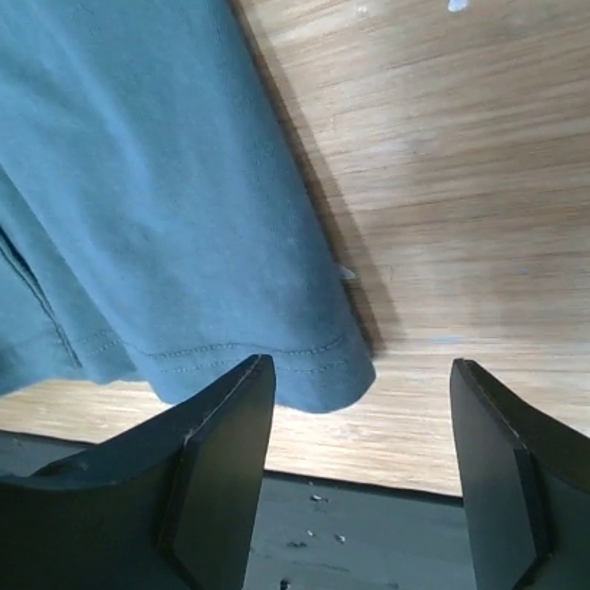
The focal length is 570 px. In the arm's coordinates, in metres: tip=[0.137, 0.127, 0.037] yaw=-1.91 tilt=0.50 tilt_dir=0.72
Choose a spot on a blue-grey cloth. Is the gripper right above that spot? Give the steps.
Blue-grey cloth: pixel (112, 224)
Spot straight below the gripper: (400, 307)
Gap right in the picture ≈ -0.095 m
Gap up in the picture ≈ 0.012 m
Picture right, in the arm's axes = (cos(yaw), sin(yaw)) = (cos(-1.91), sin(-1.91)) = (-0.333, -0.943)
Picture up, in the arm's axes = (-sin(yaw), cos(yaw)) = (0.943, -0.333)
Move = gap right · picture right + gap up · picture up = -0.095 · (-0.333, -0.943) + 0.012 · (0.943, -0.333) = (0.043, 0.086) m
Target = tip + move = (0.137, 0.127) + (0.043, 0.086) = (0.180, 0.213) m
Distance to move = √(0.043² + 0.086²) = 0.096 m
Lined up (within 0.02 m)? 0.096 ≥ 0.02, so no
